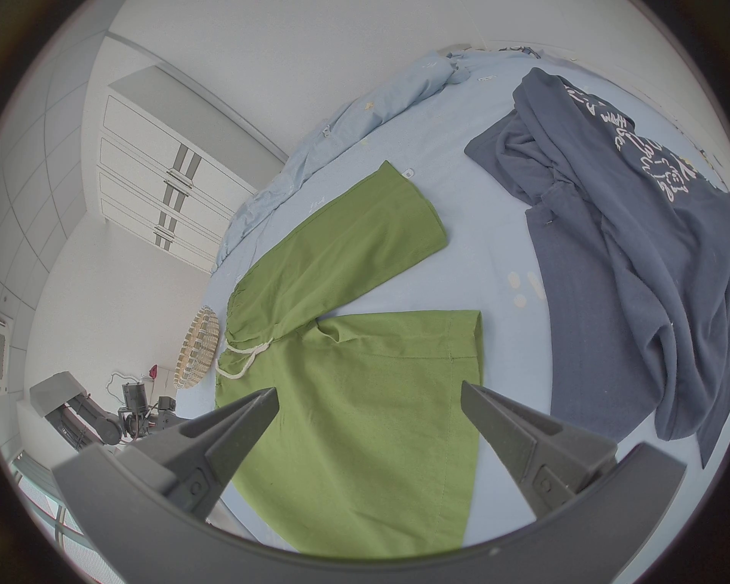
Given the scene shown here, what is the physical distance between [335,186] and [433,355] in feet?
1.393

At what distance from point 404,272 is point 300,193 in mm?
527

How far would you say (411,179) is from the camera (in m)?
0.267

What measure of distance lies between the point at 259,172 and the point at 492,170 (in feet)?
5.219

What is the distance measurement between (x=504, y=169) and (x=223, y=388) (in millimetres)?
556

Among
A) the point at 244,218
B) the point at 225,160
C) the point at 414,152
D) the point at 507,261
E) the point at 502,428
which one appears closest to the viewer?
the point at 502,428

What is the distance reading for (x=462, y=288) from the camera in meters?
0.163

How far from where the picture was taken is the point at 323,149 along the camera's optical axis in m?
0.537

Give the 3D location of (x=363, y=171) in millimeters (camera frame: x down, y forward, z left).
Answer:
(-252, 373, 3)

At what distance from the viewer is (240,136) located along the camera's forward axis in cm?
112.2

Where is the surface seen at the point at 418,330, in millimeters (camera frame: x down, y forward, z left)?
(31, 159, -45)

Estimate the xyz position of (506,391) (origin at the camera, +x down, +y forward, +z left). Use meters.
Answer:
(0.070, 0.111, -0.099)

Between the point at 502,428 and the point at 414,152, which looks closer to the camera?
the point at 502,428

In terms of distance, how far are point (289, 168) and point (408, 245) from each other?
27.67 inches

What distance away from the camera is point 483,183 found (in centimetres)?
19.1

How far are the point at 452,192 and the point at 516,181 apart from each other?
76 millimetres

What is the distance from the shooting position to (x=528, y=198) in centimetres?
14.7

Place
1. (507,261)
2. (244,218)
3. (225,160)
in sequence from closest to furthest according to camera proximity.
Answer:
(507,261), (244,218), (225,160)

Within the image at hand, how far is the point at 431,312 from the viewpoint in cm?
15.8

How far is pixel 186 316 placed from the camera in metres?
1.963

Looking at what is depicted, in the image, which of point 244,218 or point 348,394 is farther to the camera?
point 244,218

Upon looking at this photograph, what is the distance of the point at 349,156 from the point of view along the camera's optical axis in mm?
468
